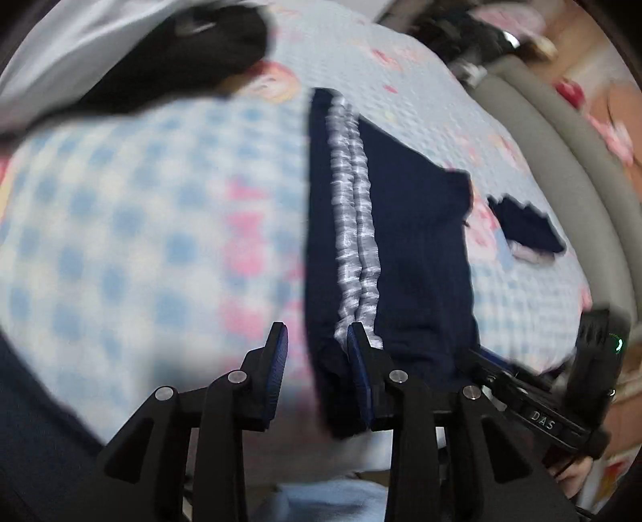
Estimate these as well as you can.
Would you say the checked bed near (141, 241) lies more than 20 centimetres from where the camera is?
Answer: Nope
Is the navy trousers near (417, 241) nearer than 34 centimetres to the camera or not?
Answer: Yep
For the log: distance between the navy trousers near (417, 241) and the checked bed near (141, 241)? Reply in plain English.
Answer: The distance from the navy trousers near (417, 241) to the checked bed near (141, 241) is 19.1 centimetres.
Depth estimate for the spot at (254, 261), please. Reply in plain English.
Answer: By my estimate, the spot at (254, 261) is 12.6 centimetres from the camera.
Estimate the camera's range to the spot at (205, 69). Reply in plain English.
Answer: The spot at (205, 69) is at a depth of 13.0 centimetres.
